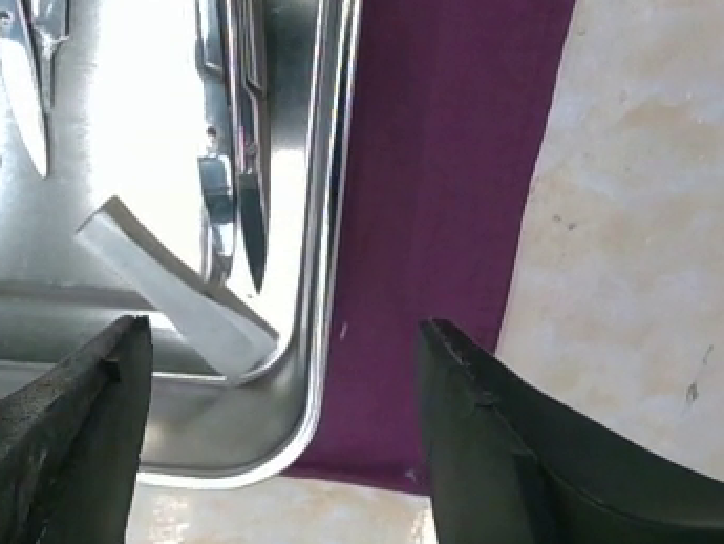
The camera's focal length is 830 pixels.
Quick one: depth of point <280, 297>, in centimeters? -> Roughly 25.7 centimeters
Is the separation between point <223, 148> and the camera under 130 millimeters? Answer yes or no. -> No
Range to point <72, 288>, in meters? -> Roughly 0.254 meters
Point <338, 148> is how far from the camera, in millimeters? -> Roughly 199 millimeters
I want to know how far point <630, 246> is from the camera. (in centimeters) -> Roughly 26.5 centimeters
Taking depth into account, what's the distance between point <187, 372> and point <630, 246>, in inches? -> Roughly 5.8 inches
